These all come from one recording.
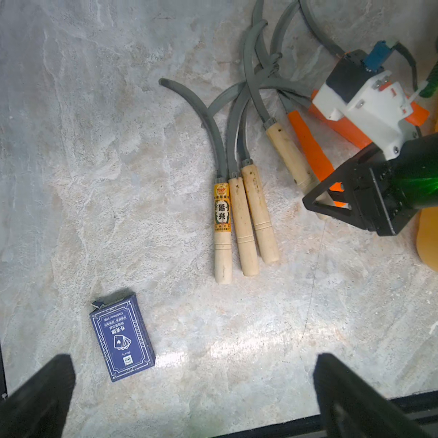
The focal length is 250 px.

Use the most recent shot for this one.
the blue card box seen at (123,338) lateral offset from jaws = left by 0.093 meters
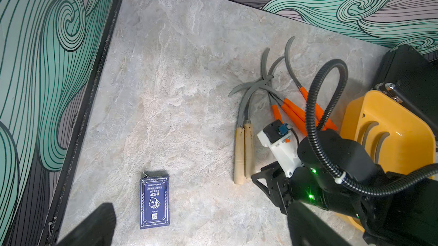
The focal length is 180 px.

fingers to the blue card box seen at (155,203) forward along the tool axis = 0.188 meters
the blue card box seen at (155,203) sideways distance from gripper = left by 0.096 meters
